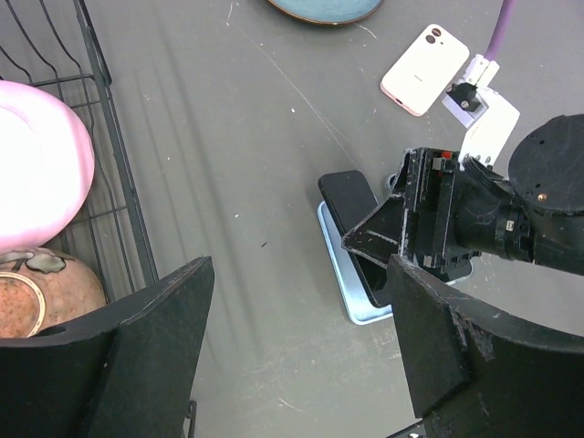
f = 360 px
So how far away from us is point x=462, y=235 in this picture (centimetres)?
27.9 cm
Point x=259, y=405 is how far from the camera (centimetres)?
37.2 cm
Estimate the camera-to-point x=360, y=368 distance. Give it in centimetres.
39.8 cm
